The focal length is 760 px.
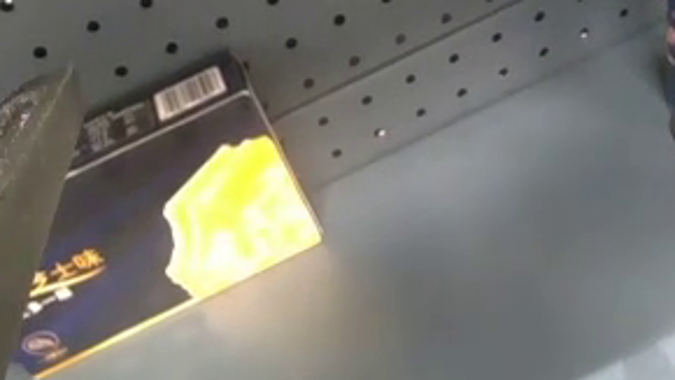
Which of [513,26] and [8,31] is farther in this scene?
[513,26]

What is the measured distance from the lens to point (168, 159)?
329mm

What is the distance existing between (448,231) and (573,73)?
0.123 meters

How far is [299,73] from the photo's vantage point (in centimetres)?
37.1

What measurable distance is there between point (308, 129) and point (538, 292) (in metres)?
0.139

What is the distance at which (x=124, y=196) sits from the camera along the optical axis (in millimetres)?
334

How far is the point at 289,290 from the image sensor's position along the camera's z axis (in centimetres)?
38.0

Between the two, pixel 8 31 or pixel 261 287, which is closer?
pixel 8 31

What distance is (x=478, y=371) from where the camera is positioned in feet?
1.060

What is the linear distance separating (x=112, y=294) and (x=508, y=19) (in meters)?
0.242

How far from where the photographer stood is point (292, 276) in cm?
38.6

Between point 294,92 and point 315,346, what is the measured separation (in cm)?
12.3

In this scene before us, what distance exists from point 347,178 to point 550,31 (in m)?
0.134

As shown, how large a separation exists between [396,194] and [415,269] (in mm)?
49

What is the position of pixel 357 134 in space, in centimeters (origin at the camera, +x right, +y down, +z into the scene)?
(1.0, -3.1, 40.7)

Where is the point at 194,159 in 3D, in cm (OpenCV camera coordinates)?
(-6.3, -1.4, 33.3)

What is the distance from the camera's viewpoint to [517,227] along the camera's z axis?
0.366 meters

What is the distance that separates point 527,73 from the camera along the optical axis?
42.0 cm

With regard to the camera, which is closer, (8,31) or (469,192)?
(8,31)

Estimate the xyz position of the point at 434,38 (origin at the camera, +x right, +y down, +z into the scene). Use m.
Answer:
(0.049, -0.077, 0.385)

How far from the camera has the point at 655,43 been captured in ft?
1.379
